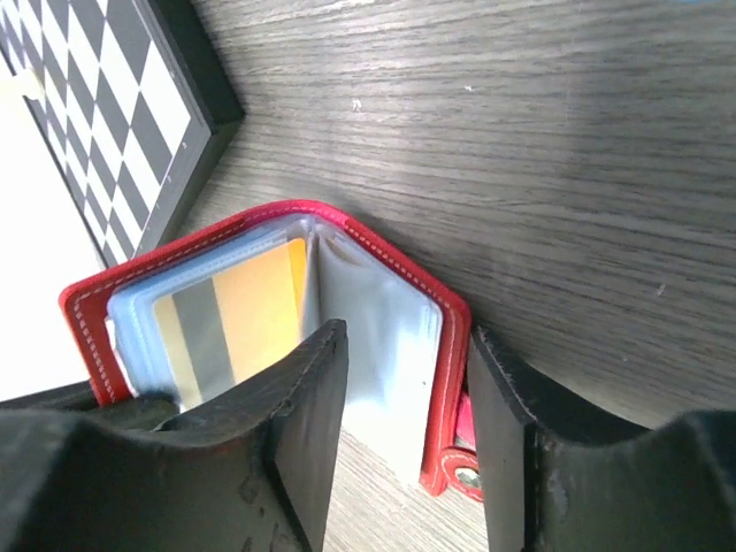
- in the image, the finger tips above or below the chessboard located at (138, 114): below
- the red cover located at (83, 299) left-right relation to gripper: left
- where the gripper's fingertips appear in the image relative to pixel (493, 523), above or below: above
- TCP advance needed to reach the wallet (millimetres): 9
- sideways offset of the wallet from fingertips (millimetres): left: 60
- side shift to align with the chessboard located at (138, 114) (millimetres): left: 133
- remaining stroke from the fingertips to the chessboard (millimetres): 132
